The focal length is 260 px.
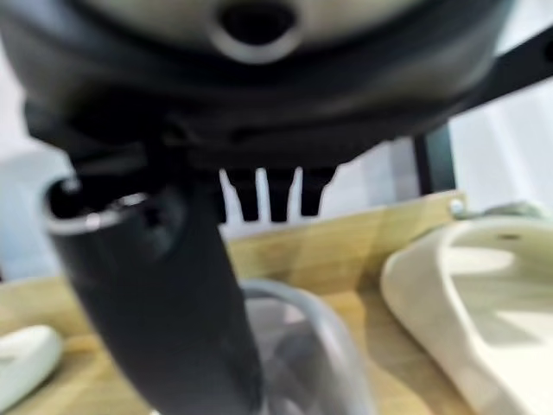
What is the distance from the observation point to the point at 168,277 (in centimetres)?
6.2

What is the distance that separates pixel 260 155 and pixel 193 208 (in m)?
0.022

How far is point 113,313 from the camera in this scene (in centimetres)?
6.1

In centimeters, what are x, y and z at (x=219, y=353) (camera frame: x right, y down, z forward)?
(-1.7, 4.1, 7.8)

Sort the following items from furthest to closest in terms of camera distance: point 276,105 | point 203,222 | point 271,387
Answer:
point 271,387 → point 203,222 → point 276,105

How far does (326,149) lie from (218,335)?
0.060 metres

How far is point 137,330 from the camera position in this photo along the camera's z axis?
63 mm

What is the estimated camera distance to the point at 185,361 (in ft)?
0.234

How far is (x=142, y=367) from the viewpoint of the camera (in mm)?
68

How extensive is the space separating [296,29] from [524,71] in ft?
0.439

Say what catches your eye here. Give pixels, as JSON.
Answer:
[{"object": "cream slipper", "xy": [471, 298]}]

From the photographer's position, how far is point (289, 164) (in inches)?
2.73

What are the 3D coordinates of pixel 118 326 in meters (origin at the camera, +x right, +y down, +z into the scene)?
(-0.037, 0.027, 0.062)

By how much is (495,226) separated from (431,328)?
66 mm

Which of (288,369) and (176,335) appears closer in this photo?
(176,335)

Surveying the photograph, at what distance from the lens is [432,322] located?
0.428ft

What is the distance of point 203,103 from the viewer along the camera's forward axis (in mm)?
47

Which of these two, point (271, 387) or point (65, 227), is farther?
point (271, 387)
